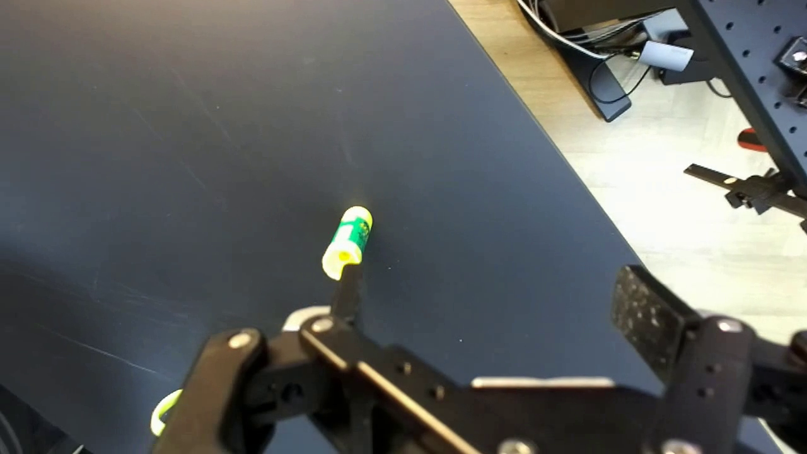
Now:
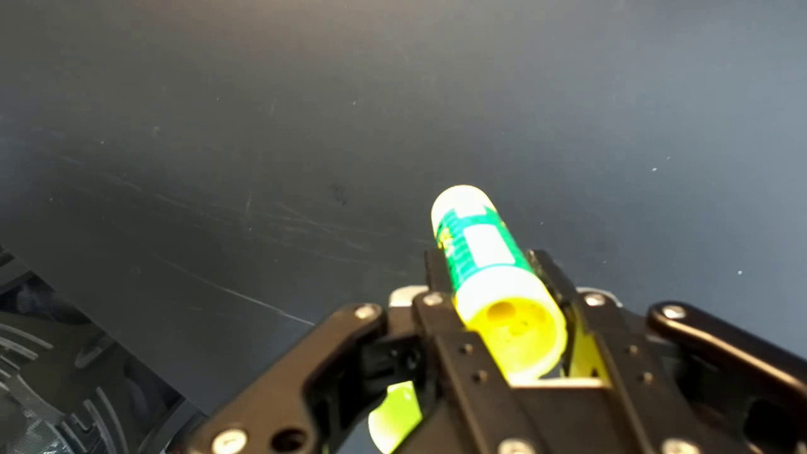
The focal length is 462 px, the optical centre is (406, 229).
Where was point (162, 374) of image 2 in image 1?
[35, 407]
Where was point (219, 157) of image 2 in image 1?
[70, 249]
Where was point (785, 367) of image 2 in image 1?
on the gripper
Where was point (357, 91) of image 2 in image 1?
[170, 208]
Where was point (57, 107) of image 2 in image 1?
out of view
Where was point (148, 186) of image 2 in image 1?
[16, 267]
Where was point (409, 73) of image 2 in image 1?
[207, 198]
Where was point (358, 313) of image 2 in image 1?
on the gripper
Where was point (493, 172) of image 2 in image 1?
[276, 267]
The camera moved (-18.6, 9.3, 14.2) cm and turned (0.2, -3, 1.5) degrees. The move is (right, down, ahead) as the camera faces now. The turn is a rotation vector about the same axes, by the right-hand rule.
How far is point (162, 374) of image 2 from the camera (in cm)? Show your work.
Same point in image 1: (35, 407)
Lens distortion: small
Corrected for the turn = (35, 407) rotated by (-0.2, 3, -1.5) degrees = (77, 411)
Parallax in x = 77 - 162 = -85 px
Pixels from centre = 77 - 406 = -329 px
Depth = (focal length * move right - pixels from centre * move ahead) / parallax = (462 * (-18.6) - (-329) * 14.2) / (-85) = (-8593.2 - (-4671.8)) / (-85) = -3921.4 / (-85) = 46.1 cm
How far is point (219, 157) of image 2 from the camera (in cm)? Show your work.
Same point in image 1: (70, 249)
Lens distortion: small
Corrected for the turn = (70, 249) rotated by (-0.2, 3, -1.5) degrees = (106, 258)
Parallax in x = 106 - 219 = -113 px
Pixels from centre = 106 - 406 = -300 px
Depth = (focal length * move right - pixels from centre * move ahead) / parallax = (462 * (-18.6) - (-300) * 14.2) / (-113) = (-8593.2 - (-4260)) / (-113) = -4333.2 / (-113) = 38.3 cm
